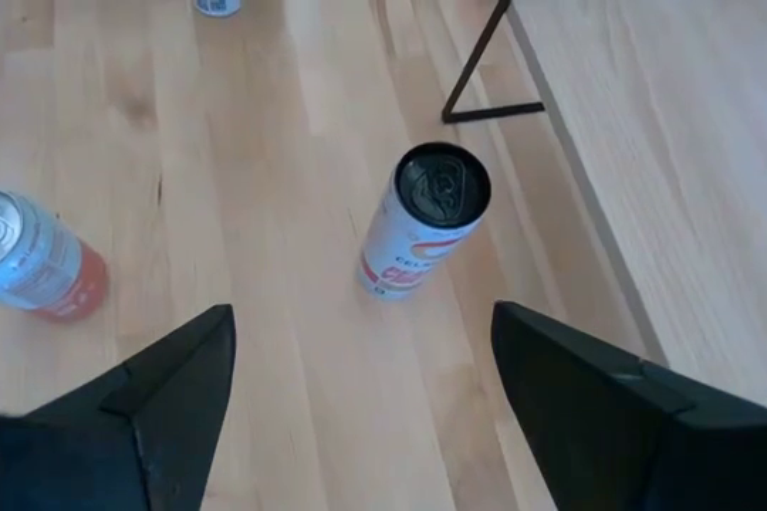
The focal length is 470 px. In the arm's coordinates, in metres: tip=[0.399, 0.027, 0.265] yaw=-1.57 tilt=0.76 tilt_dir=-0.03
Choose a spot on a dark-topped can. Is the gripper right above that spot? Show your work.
Dark-topped can: pixel (428, 219)
Going straight down, the gripper lands at: (322, 415)
Error right in the image ≈ 0.051 m
Error up in the image ≈ 0.090 m
Image right, in the arm's axes = (cos(yaw), sin(yaw)) = (cos(-1.57), sin(-1.57)) = (0.001, -1.000)
Image up, in the arm's axes = (-sin(yaw), cos(yaw)) = (1.000, 0.001)
Move = error right × image right + error up × image up = 0.051 × (0.001, -1.000) + 0.090 × (1.000, 0.001) = (0.090, -0.051) m
Target = tip + move = (0.399, 0.027) + (0.090, -0.051) = (0.489, -0.024) m
Distance to move = √(0.090² + (-0.051)²) = 0.103 m
Lined up (within 0.02 m)? 0.103 ≥ 0.02, so no
